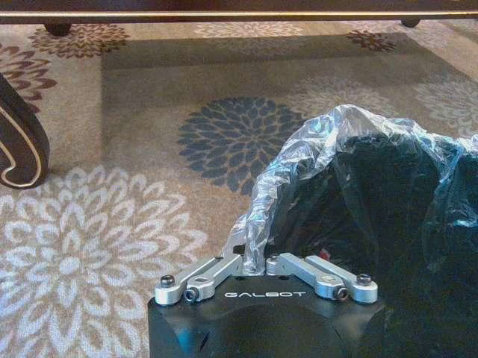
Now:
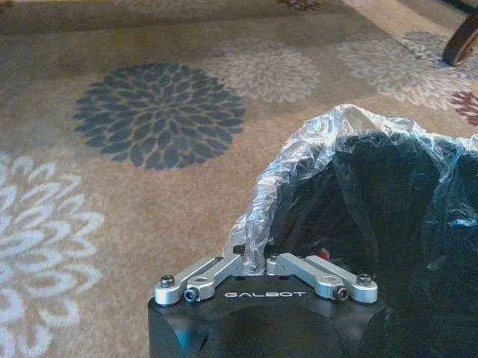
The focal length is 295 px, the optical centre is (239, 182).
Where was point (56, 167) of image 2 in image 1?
[165, 186]
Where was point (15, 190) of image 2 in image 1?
[133, 204]
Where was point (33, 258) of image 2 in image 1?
[151, 266]
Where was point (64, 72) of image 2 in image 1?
[168, 102]
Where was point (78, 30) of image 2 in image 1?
[177, 64]
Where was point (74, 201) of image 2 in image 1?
[181, 218]
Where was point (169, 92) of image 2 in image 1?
[257, 124]
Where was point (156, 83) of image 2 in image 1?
[246, 115]
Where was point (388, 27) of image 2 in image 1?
[467, 69]
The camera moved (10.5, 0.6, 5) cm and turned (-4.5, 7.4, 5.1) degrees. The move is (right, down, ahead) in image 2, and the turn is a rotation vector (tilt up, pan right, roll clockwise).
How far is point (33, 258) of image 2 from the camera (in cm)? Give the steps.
In image 1: (151, 266)
Lens distortion: small
Without the rotation = (151, 266) rotated by (4.5, -7.4, -5.1) degrees = (117, 254)
Disparity in x = 117 − 33 = 84 px
Pixels from centre = 117 − 239 = -122 px
Depth = (focal length × move right − pixels from centre × move ahead) / disparity = (295 × 10.5 − (-122) × 5) / 84 = (3097.5 − (-610)) / 84 = 3707.5 / 84 = 44.1 cm
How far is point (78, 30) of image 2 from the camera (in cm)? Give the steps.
In image 1: (177, 64)
Lens distortion: small
Without the rotation = (177, 64) rotated by (4.5, -7.4, -5.1) degrees = (121, 39)
Disparity in x = 121 − 78 = 43 px
Pixels from centre = 121 − 239 = -118 px
Depth = (focal length × move right − pixels from centre × move ahead) / disparity = (295 × 10.5 − (-118) × 5) / 43 = (3097.5 − (-590)) / 43 = 3687.5 / 43 = 85.8 cm
